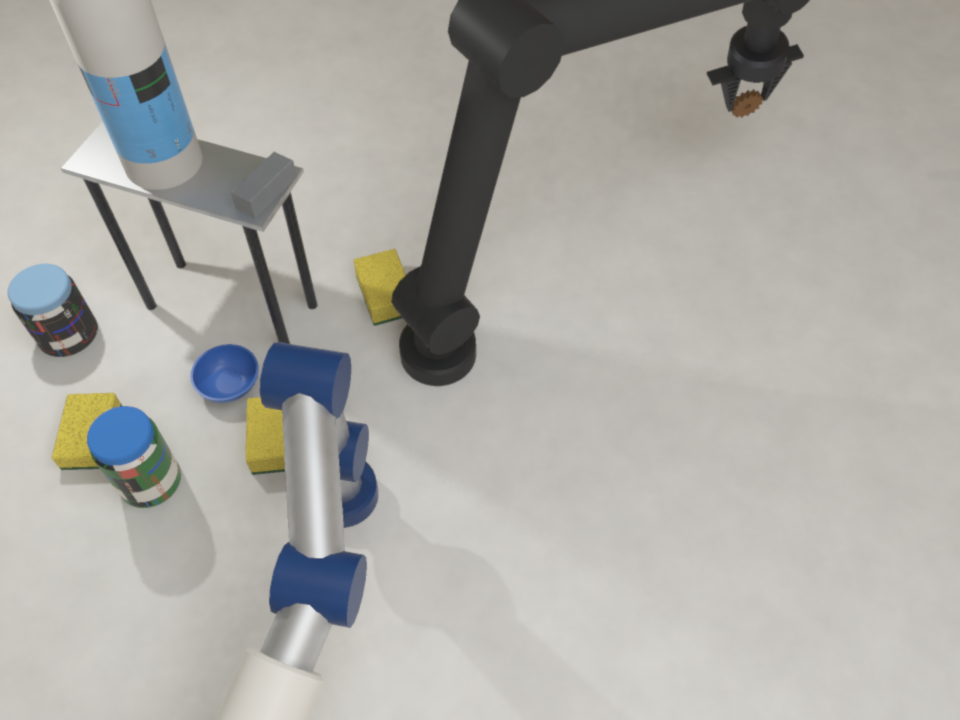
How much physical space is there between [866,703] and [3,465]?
1035 millimetres

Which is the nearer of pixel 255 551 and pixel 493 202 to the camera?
pixel 255 551

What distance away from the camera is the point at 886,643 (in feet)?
3.314

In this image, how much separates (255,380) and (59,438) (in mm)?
241

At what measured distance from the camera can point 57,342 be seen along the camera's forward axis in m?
1.187

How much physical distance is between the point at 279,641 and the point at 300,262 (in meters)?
0.547

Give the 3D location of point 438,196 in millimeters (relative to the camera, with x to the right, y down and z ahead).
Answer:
(-45, -179, 1006)

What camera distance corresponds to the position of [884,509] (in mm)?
1100

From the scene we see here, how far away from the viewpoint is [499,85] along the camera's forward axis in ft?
2.810

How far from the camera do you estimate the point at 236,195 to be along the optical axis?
3.254ft

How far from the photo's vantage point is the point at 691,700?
976 mm

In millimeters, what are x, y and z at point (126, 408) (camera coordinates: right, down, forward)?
(-398, 55, 1034)

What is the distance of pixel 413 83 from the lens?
1.528 m

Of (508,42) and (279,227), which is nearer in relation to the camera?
(508,42)

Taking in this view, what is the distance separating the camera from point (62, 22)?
2.840 ft

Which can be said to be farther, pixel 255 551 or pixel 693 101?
pixel 693 101

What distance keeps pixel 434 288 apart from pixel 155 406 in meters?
0.403
